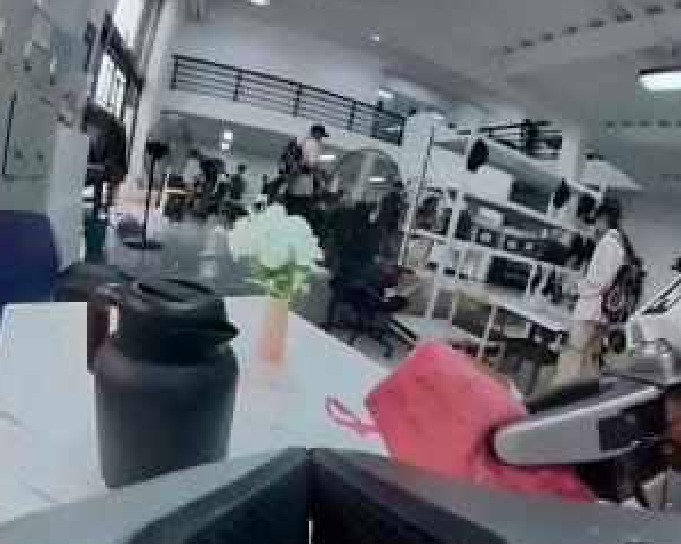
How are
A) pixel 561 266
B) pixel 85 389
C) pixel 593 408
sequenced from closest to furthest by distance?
pixel 593 408
pixel 85 389
pixel 561 266

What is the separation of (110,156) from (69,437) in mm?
3927

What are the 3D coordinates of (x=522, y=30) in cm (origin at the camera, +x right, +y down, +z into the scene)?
(161.1, -208.3, 250.5)

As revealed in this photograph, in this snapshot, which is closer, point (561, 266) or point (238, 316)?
point (238, 316)

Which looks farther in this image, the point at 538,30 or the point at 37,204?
the point at 538,30

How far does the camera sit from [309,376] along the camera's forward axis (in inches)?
25.29

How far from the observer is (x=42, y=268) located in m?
1.17

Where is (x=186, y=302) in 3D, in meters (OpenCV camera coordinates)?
(-0.129, 0.026, 0.271)

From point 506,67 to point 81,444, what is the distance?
13.388 feet

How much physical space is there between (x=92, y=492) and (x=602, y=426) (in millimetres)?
437

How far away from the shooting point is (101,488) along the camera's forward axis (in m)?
0.28

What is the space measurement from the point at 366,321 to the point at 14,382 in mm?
2746

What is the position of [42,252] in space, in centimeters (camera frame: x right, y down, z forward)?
(-127.6, -9.1, 117.5)

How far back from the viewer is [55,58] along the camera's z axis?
1.43 m

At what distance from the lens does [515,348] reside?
8.678 feet

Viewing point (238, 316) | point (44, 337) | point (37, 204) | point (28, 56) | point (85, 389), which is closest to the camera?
point (85, 389)

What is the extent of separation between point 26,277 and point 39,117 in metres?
1.02

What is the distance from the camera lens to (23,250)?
44.39 inches

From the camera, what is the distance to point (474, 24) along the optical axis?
261.4cm

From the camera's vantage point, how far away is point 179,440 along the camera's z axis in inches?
10.40

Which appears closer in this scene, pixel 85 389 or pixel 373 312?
pixel 85 389

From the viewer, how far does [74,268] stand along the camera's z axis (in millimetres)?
2270

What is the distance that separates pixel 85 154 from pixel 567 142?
5.07 meters
